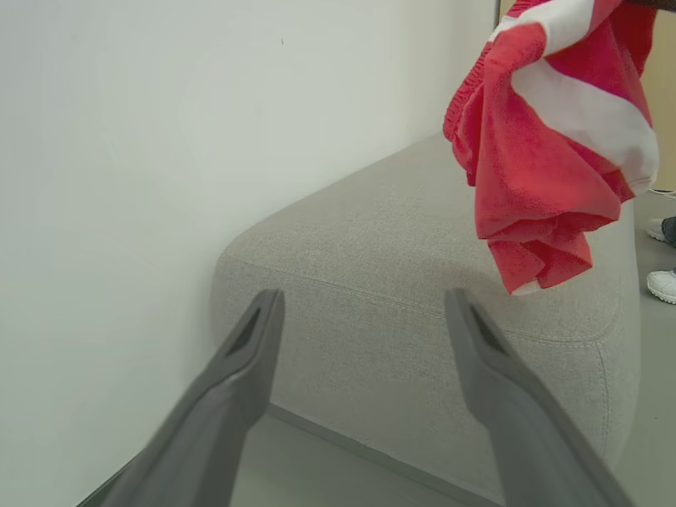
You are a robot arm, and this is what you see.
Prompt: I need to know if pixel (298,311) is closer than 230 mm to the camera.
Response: No.

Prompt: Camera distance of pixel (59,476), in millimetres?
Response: Roughly 527 mm.

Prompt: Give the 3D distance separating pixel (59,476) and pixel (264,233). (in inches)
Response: Roughly 15.6 in.

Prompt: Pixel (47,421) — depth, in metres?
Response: Roughly 0.499 m.

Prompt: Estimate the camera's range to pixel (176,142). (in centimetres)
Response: Roughly 55.3 cm.

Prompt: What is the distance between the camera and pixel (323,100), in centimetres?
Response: Roughly 77.3 cm.

